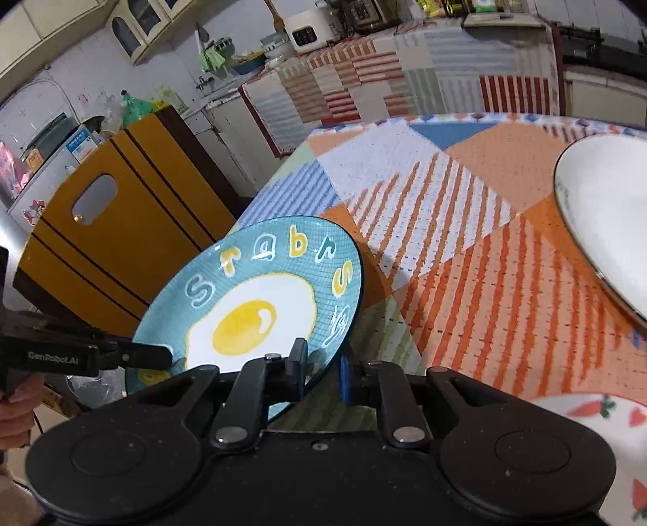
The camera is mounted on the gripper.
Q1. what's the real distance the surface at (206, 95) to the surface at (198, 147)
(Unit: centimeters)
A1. approx 191.1cm

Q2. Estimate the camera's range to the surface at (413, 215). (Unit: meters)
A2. Roughly 0.243m from the viewpoint.

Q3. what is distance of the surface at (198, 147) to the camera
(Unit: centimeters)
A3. 46.2cm, roughly.

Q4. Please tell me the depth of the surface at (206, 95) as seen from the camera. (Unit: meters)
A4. I'd say 1.849m.

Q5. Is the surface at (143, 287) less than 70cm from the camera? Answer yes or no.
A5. Yes.

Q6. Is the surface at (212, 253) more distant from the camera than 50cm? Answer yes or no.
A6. No.

